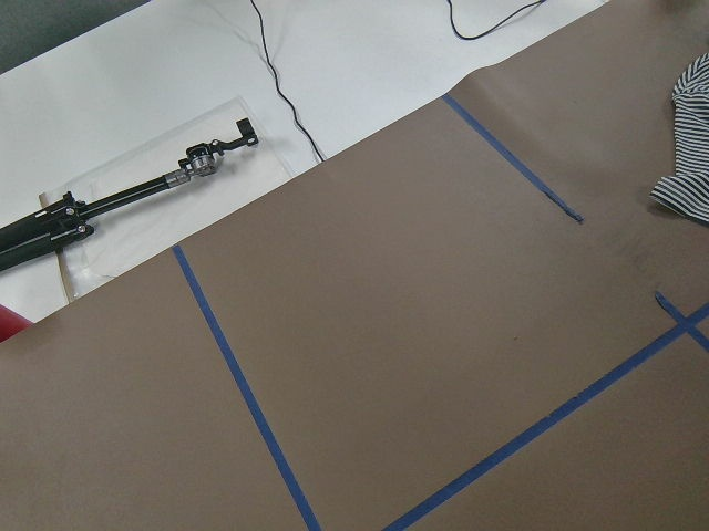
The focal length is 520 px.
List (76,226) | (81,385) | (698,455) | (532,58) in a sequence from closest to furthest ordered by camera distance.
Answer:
(698,455), (81,385), (532,58), (76,226)

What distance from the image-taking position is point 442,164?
639mm

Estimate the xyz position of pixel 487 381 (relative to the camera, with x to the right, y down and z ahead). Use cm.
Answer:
(13.0, 11.0, 50.5)

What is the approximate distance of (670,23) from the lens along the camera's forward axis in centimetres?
69.6

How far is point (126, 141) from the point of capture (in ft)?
2.893

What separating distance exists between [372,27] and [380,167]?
1.393ft

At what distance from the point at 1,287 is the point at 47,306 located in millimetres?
96

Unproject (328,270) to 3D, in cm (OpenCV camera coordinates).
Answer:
(-3.0, 0.2, 58.9)

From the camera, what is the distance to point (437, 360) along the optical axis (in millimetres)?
522

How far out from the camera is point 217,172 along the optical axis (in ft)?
2.692

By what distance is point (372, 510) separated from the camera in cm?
46.5

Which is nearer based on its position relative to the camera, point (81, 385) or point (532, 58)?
point (81, 385)

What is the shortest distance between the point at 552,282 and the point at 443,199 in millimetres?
157

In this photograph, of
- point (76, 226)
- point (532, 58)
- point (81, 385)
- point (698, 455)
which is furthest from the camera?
point (76, 226)

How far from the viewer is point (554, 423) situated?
18.82 inches

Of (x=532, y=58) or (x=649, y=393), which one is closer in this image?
(x=649, y=393)

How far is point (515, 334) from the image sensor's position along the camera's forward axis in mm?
523

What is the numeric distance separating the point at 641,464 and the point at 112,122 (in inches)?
36.51

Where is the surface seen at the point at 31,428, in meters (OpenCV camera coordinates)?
(-0.345, 0.171, 0.548)

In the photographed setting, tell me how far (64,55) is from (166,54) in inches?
8.89

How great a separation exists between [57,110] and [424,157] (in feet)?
2.365

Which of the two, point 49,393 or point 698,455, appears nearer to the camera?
point 698,455

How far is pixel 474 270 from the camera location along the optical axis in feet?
1.848
